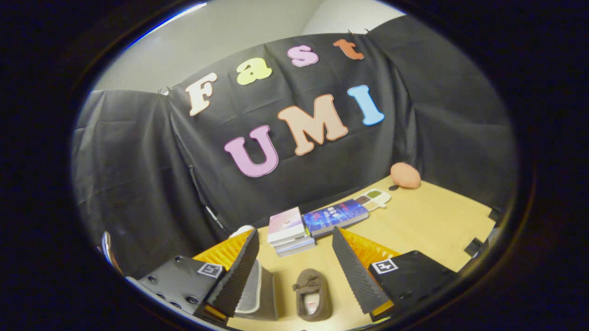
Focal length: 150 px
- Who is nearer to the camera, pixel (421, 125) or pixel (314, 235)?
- Pixel (314, 235)
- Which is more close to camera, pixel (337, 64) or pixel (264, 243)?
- Pixel (264, 243)
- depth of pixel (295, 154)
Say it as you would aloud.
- Ninety centimetres
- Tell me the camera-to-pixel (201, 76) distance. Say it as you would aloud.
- Seventy-seven centimetres
